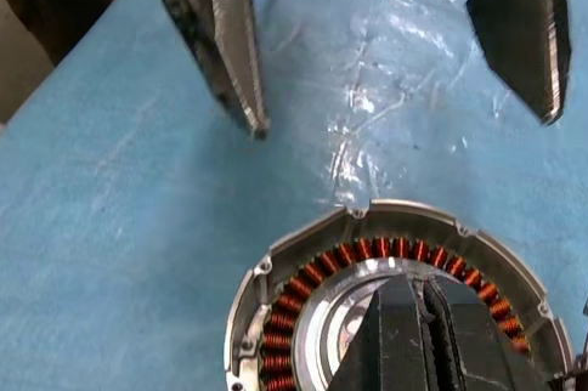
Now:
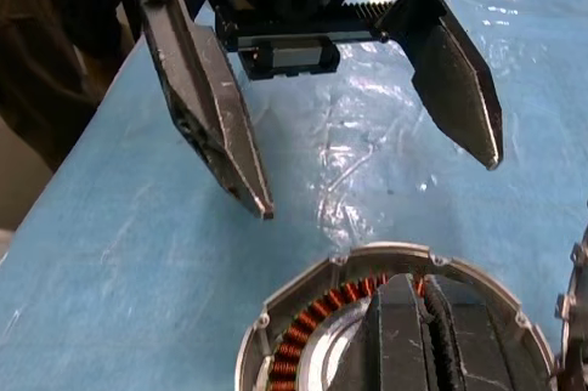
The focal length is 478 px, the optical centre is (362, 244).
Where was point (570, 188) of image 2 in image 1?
out of view
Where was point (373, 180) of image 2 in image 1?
[400, 131]
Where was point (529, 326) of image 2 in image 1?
[551, 317]
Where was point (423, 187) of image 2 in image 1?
[452, 148]
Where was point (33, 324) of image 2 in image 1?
[13, 230]
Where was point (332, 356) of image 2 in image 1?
[336, 316]
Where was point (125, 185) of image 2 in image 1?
[132, 93]
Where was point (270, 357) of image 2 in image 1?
[267, 306]
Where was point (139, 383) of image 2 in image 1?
[121, 310]
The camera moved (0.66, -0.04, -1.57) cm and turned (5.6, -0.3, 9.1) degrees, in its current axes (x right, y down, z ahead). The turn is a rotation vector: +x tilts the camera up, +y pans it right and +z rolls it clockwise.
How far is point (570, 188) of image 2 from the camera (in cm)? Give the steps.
Match in image 1: out of view, so can't triangulate
Estimated depth ≈ 26.7 cm
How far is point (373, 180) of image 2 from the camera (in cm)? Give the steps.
Match in image 1: (400, 131)
Lens distortion: small
Corrected for the turn = (400, 131) rotated by (-5.6, 0.3, -9.1) degrees = (387, 174)
Shift in x = 387 - 373 = 14 px
Pixels from centre = 387 - 362 = 25 px
Depth = (focal length · move right - pixels from centre · move ahead) / shift = (478 · 0.66 - 25 · (-1.57)) / 14 = (315.48 - (-39.25)) / 14 = 354.73 / 14 = 25.3 cm
